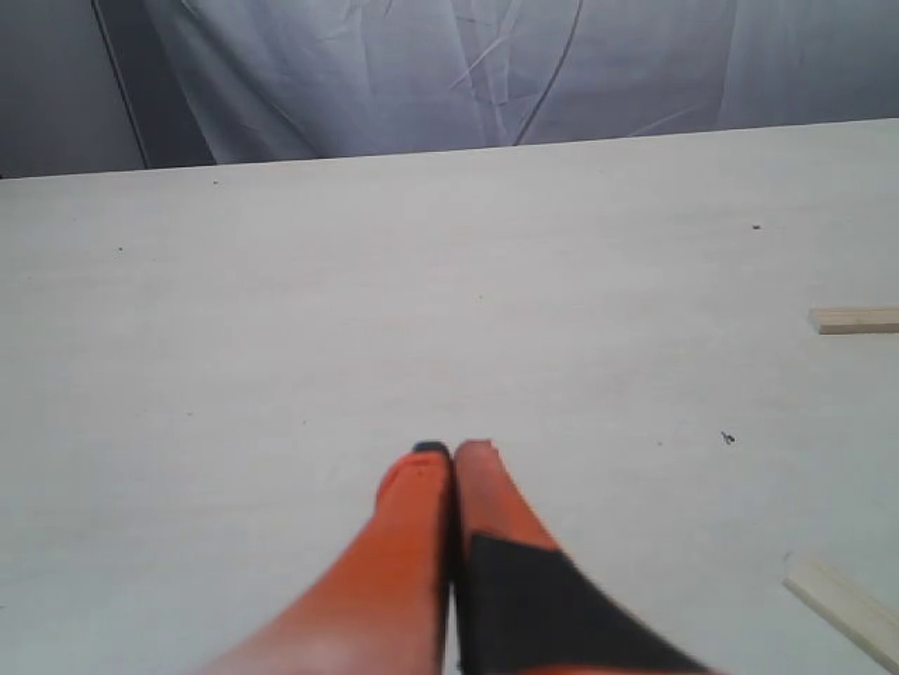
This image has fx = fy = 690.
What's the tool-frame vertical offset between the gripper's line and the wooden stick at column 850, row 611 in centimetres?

13.5 cm down.

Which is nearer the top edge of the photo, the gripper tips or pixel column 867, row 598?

The gripper tips.

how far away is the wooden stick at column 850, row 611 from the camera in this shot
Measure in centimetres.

27.2 cm.

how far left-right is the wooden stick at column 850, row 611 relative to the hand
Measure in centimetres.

15.6 cm to the right.

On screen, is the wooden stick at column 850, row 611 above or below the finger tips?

Below.

